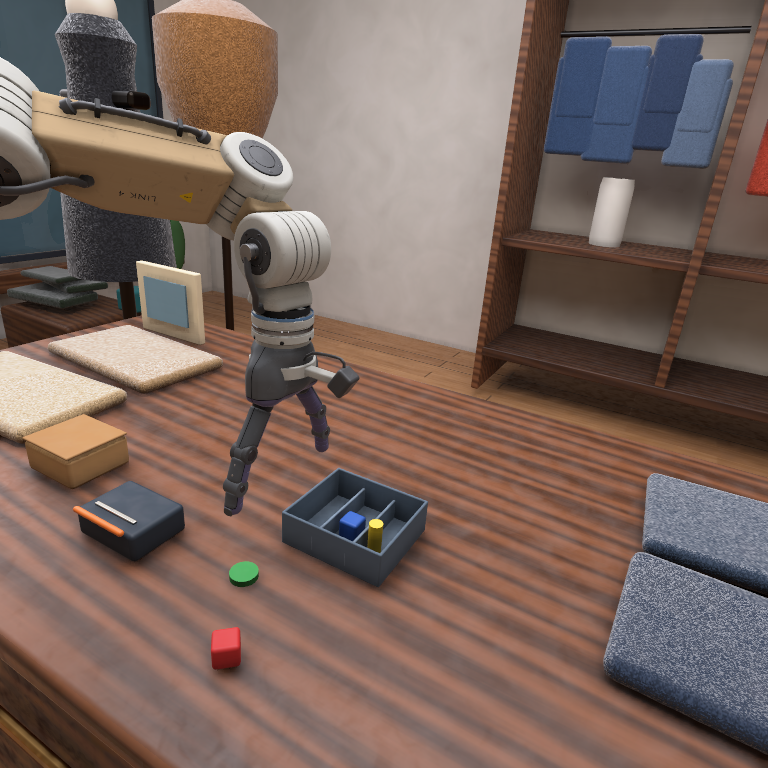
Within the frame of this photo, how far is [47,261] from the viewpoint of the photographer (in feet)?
13.082

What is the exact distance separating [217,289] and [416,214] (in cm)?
234.0

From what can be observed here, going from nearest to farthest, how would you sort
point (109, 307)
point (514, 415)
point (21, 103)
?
point (21, 103)
point (514, 415)
point (109, 307)

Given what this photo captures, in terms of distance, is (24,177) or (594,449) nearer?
(24,177)

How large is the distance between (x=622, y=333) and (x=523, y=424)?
2.568 metres

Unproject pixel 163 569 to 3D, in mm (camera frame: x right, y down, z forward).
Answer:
(-325, 273, 797)

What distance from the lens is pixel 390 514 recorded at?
3.026 feet

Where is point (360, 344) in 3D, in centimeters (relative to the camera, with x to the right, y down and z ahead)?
(-18.5, -31.1, 426.9)

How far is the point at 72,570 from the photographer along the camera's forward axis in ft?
2.569

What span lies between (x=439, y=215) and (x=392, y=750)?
387.9 cm

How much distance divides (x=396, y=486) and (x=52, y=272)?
11.058 feet

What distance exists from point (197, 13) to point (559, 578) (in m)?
2.770

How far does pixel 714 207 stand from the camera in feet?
8.393

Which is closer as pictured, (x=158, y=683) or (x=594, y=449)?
(x=158, y=683)

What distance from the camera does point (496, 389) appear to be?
3.622 m

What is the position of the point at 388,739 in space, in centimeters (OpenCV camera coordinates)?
(0.5, 38.7, 59.0)

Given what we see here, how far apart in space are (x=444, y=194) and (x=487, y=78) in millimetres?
784

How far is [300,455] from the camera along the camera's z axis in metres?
1.117

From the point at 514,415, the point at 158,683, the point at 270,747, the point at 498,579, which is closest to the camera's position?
the point at 270,747

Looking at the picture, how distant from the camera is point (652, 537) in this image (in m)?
0.895

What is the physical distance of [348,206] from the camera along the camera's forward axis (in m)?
4.417

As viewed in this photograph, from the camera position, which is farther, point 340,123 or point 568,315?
point 340,123

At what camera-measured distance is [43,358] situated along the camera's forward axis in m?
1.490
